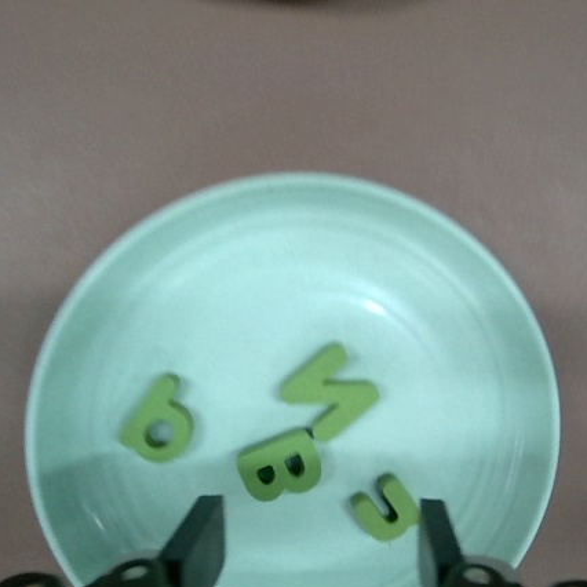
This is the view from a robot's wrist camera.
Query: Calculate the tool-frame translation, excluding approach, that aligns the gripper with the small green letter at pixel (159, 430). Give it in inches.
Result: 2.6 in left, then 0.9 in up
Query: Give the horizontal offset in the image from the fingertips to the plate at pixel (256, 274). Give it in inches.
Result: 1.1 in left
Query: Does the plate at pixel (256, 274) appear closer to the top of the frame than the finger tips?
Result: yes
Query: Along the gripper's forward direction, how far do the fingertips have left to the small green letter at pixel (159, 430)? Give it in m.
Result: 0.046 m
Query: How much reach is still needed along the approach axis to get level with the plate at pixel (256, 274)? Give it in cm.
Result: 4.9 cm
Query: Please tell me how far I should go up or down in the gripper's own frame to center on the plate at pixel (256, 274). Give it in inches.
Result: 3.2 in up
